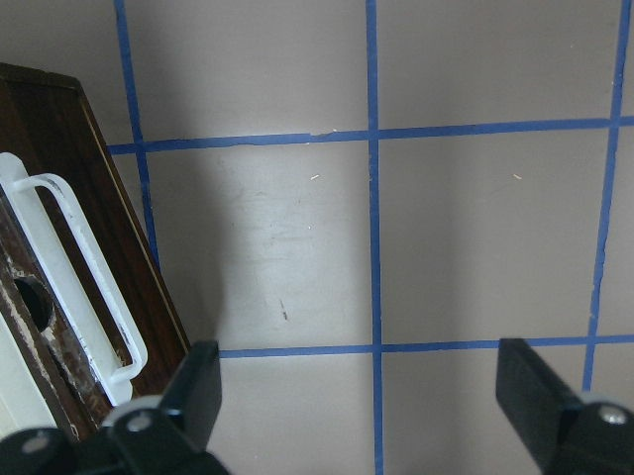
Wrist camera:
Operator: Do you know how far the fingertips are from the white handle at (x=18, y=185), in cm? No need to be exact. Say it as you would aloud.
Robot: Twenty-eight centimetres.
